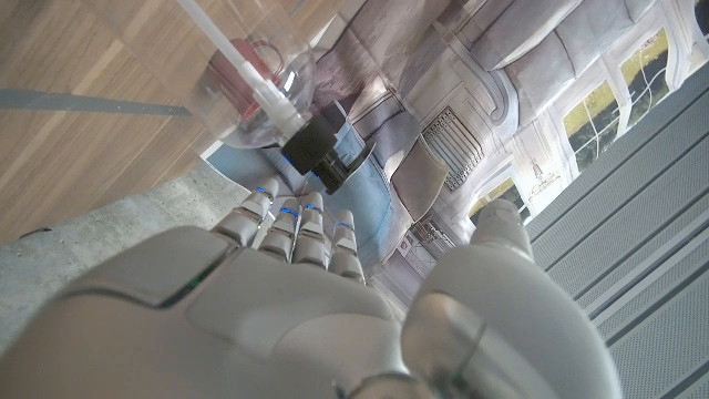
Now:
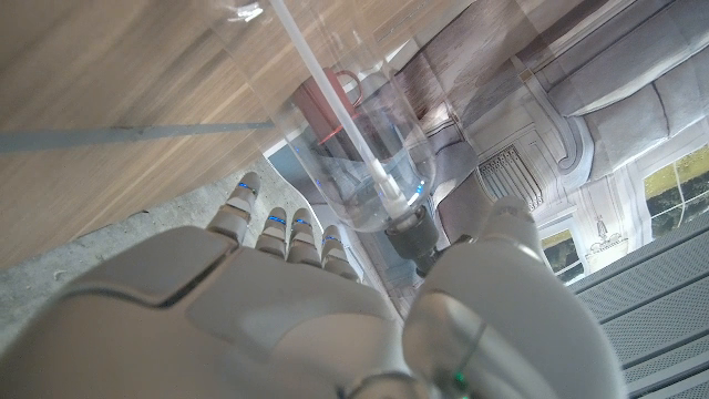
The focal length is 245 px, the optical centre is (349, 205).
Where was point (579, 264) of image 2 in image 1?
[525, 208]
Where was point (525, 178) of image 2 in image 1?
[465, 136]
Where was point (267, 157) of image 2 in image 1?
[206, 160]
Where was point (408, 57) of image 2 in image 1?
[336, 34]
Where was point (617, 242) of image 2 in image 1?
[552, 181]
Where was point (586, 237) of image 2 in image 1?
[526, 182]
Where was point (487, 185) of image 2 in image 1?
[433, 149]
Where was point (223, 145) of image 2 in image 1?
[130, 136]
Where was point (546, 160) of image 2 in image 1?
[480, 115]
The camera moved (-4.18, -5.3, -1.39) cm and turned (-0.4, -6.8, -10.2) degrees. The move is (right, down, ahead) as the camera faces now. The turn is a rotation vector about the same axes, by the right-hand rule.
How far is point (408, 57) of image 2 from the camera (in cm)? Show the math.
Match in image 1: (336, 34)
Lens distortion: small, but non-square pixels can throw off triangulation
Depth by eye: about 69.8 cm
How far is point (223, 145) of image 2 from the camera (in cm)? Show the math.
Match in image 1: (130, 136)
Lens distortion: small
With the camera's turn undone = (130, 136) rotated by (0.4, 6.8, 10.2) degrees = (191, 108)
Shift in y = 108 - 145 = -37 px
Pixels from centre = 108 - 205 = -97 px
Depth = (focal length * move down - pixels from centre * move ahead) / shift = (245 * (-5.3) - (-97) * (-1.39)) / (-37) = (-1298.5 - 134.83) / (-37) = -1433.33 / (-37) = 38.7 cm
